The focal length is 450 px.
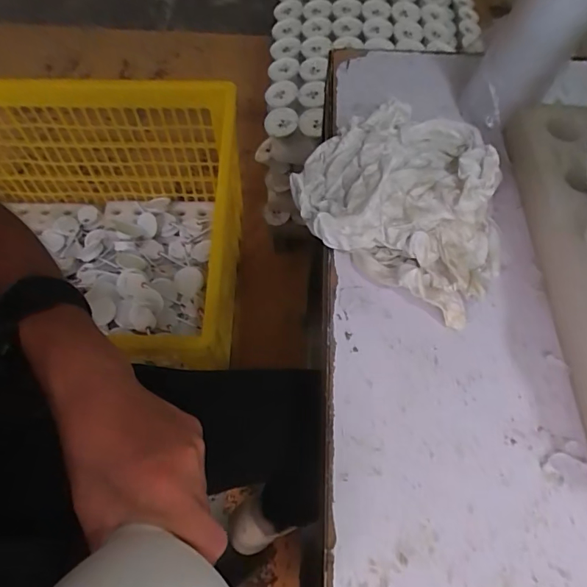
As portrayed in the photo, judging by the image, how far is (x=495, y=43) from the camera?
17.06 inches

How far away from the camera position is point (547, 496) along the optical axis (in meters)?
0.308

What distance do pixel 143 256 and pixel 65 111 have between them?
1.175 feet

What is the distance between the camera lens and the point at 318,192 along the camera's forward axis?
1.378 feet

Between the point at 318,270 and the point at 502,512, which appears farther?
the point at 318,270

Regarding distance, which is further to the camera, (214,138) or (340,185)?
(214,138)

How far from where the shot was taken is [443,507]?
0.303 meters

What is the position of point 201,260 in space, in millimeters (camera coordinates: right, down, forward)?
(-240, -85, 1176)

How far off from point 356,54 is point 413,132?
0.577ft

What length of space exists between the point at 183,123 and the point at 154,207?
27.1 centimetres

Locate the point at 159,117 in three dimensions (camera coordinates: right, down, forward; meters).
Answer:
(-0.300, -0.396, 1.016)

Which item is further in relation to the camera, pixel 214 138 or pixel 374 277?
pixel 214 138

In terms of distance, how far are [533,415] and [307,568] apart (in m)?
0.628

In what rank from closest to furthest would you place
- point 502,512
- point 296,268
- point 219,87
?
1. point 502,512
2. point 219,87
3. point 296,268

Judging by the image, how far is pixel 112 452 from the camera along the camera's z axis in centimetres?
24.6

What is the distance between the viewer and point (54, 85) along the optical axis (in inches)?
36.82

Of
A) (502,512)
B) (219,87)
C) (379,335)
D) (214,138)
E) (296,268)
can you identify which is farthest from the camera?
(296,268)

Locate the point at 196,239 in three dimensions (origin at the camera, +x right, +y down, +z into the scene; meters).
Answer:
(-0.257, -0.142, 1.190)

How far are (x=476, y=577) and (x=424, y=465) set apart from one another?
7.1cm

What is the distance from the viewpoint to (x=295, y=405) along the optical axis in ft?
1.655

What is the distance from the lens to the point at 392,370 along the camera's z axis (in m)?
0.348

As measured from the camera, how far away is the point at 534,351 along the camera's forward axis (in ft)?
1.162

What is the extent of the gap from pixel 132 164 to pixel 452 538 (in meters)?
1.111
